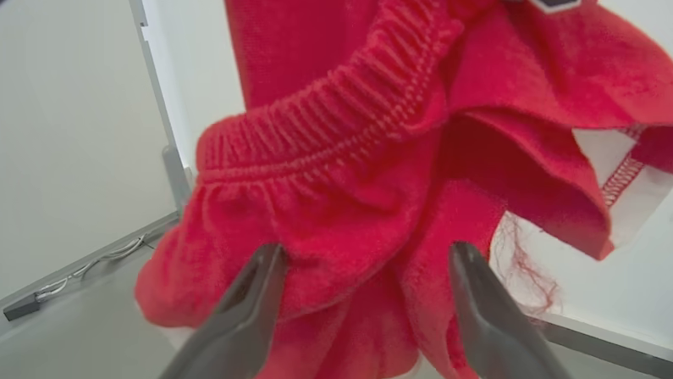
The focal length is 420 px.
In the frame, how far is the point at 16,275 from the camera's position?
2.789 ft

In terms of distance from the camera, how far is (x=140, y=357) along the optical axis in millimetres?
758

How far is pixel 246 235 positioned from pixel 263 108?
0.034 m

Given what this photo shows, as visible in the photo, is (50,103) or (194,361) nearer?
(194,361)

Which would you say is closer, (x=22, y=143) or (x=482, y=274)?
(x=482, y=274)

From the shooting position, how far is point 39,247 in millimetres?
872

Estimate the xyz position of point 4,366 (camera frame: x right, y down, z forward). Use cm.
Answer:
(-63.2, 33.5, 78.1)

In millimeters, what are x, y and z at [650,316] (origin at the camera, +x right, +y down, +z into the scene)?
(473, 188, 542)

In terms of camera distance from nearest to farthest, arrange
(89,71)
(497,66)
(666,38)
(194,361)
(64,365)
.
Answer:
(194,361)
(497,66)
(666,38)
(64,365)
(89,71)

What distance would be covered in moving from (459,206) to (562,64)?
48mm

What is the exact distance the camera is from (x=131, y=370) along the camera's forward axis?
732mm

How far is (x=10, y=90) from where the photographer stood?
31.31 inches

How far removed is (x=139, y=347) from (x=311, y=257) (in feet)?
2.676

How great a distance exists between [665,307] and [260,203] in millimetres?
671

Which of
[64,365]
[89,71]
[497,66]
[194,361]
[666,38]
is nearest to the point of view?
[194,361]

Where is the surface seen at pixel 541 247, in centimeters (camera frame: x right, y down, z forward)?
(32.7, 9.0, 61.6)

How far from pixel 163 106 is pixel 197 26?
0.204 m

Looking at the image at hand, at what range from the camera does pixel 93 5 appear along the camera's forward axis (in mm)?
871

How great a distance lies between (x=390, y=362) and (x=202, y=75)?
3.020 feet

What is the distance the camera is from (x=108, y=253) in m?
0.978

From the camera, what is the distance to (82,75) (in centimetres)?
87.7

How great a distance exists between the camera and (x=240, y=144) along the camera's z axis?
0.113 m

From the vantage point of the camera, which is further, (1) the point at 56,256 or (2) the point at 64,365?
(1) the point at 56,256
